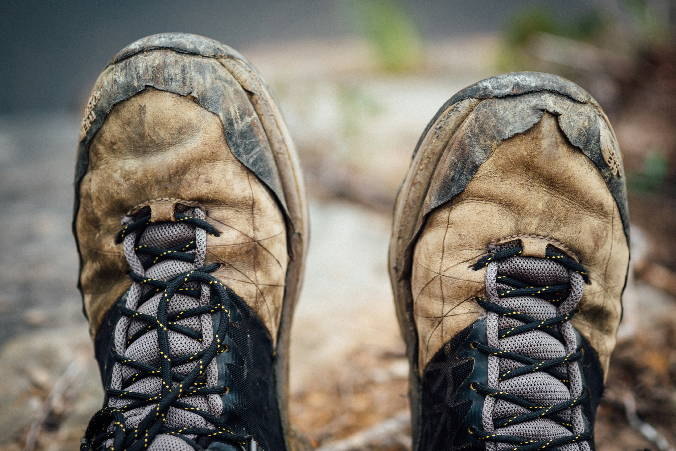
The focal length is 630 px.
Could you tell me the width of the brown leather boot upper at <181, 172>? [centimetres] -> I'd estimate 11.0 centimetres.
